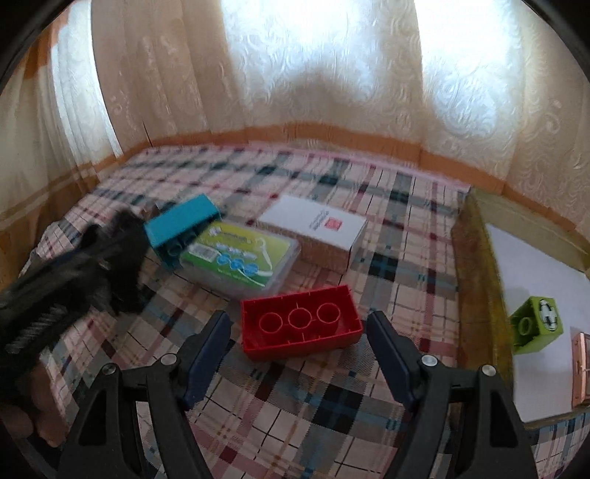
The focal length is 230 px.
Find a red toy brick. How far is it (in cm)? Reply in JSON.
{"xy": [300, 324], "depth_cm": 12.4}
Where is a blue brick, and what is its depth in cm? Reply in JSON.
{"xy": [180, 224], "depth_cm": 16.5}
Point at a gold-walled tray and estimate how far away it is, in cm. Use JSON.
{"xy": [475, 258], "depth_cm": 12.3}
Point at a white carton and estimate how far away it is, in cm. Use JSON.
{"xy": [318, 227], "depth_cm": 16.1}
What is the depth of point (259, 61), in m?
0.233
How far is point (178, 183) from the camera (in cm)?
28.5
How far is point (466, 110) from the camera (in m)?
0.176
